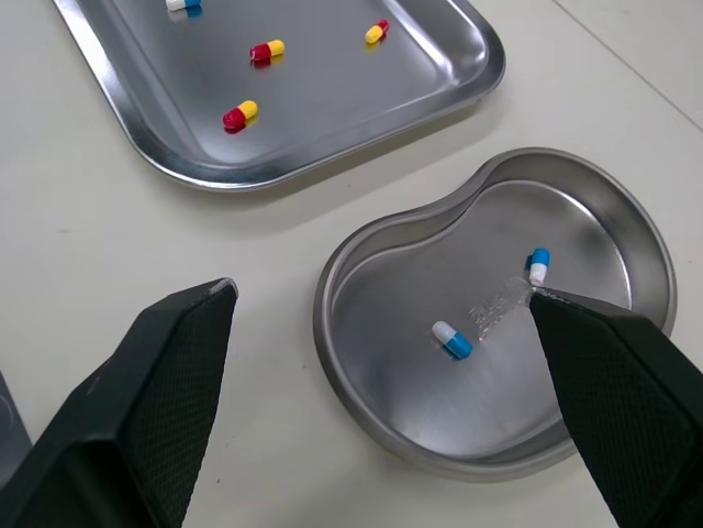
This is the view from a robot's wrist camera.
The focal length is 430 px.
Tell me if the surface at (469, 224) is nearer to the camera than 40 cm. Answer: yes
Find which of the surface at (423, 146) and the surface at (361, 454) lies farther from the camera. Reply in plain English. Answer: The surface at (423, 146) is the more distant one.
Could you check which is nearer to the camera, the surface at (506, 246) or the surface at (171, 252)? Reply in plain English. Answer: Should be the surface at (171, 252).
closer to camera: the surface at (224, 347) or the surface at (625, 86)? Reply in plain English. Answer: The surface at (224, 347) sits closer.
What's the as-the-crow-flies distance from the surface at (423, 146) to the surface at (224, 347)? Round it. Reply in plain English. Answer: Around 17 cm, point to point.
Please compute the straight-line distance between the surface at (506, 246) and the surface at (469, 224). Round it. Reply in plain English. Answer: Just about 2 cm.
